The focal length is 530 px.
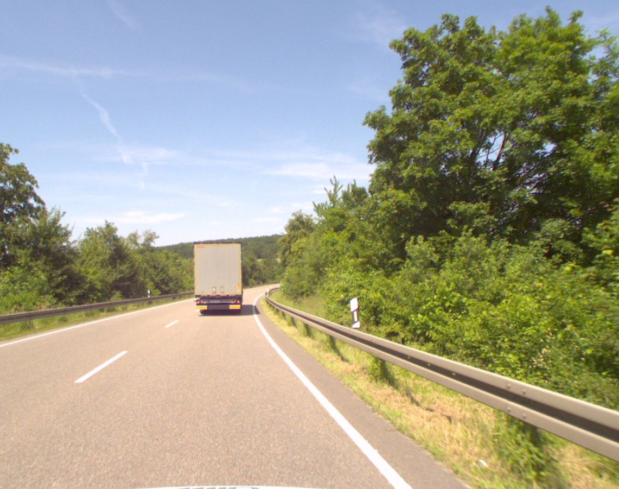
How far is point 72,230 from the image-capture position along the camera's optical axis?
3118 cm

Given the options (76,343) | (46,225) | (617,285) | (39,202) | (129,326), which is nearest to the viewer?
(617,285)

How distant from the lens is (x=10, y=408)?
599cm

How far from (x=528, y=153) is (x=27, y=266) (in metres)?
26.2

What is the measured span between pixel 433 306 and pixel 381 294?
2.62m

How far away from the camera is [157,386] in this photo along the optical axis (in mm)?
7785

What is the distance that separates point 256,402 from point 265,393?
24.3 inches

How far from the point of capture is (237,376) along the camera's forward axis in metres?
8.90

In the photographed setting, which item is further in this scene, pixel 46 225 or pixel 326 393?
pixel 46 225

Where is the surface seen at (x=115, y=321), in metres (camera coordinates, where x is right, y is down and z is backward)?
(-9.09, 3.52, -23.11)

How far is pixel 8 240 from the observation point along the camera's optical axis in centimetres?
2950

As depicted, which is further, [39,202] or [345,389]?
[39,202]

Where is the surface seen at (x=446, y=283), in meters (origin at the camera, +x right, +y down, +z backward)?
(3.36, 1.04, -14.43)

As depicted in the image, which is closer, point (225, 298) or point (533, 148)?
point (533, 148)

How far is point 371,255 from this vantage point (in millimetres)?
21183

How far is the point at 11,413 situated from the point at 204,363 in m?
4.78

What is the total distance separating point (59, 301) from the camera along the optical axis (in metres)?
29.8

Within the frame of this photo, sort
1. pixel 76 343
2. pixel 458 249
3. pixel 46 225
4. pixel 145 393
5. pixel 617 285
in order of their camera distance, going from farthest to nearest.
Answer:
pixel 46 225, pixel 458 249, pixel 76 343, pixel 617 285, pixel 145 393

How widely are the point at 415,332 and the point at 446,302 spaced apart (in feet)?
3.63

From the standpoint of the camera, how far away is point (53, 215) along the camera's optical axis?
99.9 feet

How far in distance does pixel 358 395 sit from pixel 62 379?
4915 mm

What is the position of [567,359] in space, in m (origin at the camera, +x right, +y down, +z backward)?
(3.92, 1.81, -9.08)

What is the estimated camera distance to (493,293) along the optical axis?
1409cm
